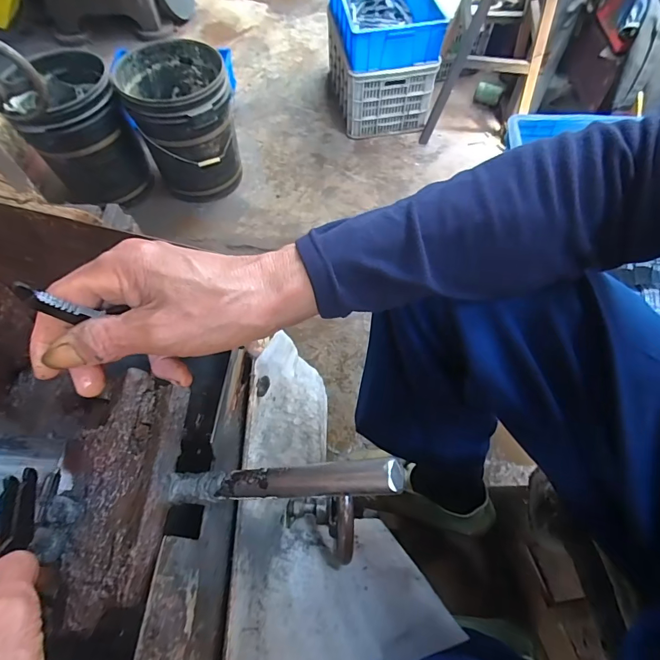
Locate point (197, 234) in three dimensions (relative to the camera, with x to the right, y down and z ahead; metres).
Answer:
(-0.493, -0.356, 1.507)

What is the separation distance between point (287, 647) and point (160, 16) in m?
2.906

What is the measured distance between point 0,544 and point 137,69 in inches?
64.65

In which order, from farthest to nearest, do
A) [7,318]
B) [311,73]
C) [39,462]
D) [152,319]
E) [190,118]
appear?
[311,73] → [190,118] → [7,318] → [39,462] → [152,319]

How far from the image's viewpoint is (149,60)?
146.2 cm

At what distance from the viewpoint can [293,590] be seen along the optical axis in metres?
0.418

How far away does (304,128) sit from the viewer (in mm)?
1880

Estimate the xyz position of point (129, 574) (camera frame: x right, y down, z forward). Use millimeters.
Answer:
(-129, 157, 260)

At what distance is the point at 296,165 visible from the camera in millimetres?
1750

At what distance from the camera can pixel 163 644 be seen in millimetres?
250

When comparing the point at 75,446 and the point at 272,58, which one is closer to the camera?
the point at 75,446

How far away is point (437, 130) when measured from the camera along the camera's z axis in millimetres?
1803

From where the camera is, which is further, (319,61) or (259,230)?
(319,61)

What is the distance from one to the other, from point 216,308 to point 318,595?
14.42 inches

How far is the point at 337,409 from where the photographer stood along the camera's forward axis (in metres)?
1.204

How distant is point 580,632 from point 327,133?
1891 mm

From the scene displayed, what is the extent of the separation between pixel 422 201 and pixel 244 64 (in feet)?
7.643

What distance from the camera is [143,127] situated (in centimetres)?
134.3

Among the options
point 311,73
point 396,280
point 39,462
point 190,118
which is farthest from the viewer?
point 311,73

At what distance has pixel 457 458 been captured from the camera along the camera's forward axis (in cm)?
48.3

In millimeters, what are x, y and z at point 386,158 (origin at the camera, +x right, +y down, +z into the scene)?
(246, -744, 1748)

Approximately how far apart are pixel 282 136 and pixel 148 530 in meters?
1.888

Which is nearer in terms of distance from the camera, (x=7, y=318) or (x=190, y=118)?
(x=7, y=318)
